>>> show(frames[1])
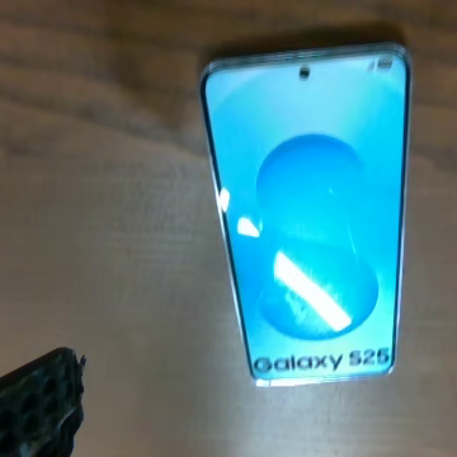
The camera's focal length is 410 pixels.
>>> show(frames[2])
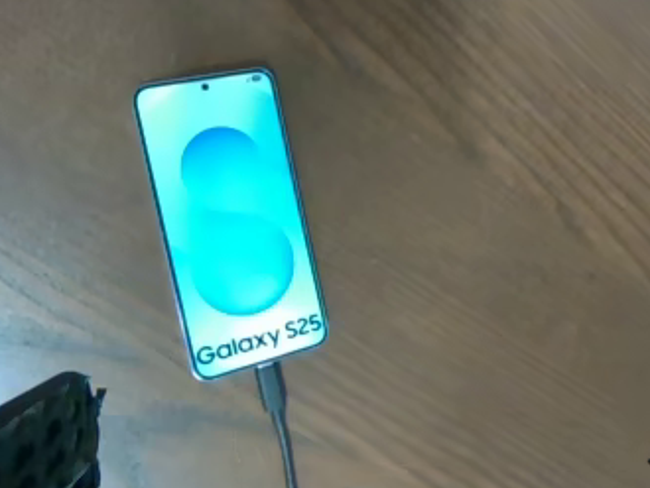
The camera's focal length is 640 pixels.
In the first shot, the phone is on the right.
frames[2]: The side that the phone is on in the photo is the left.
